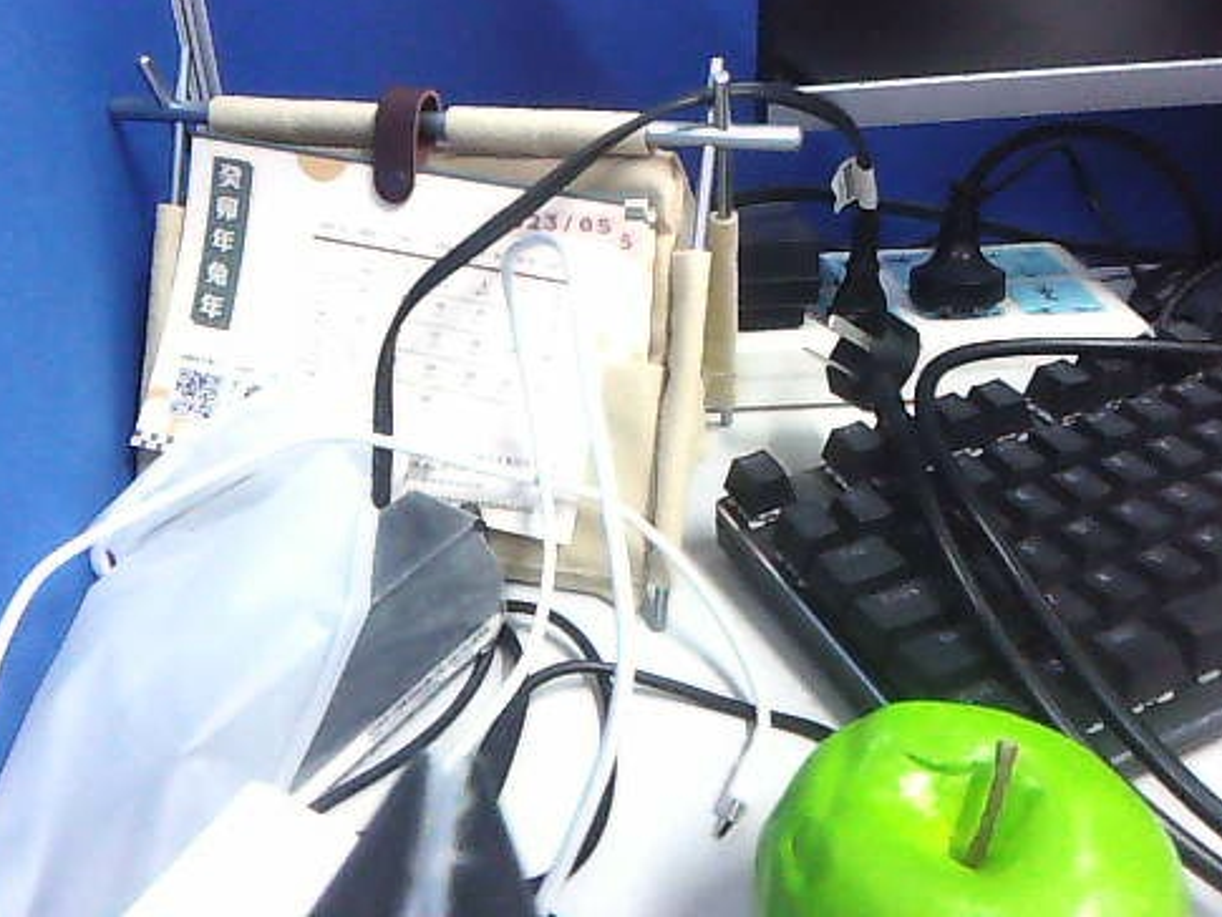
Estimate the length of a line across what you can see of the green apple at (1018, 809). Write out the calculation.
Actual size ≈ 6.8 cm
Edges: (777, 809), (1150, 809)
Size in pixels = 1150 - 777 = 373 px
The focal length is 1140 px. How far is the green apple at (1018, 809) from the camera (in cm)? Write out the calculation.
Depth = focal length · actual size / size in pixels = 1140 · 6.8 / 373 = 20.8 cm
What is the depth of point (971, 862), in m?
0.210
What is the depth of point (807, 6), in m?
0.389
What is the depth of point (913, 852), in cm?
20.7
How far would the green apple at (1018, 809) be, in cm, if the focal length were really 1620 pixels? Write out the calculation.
Depth = focal length · actual size / size in pixels = 1620 · 6.8 / 373 = 29.5 cm
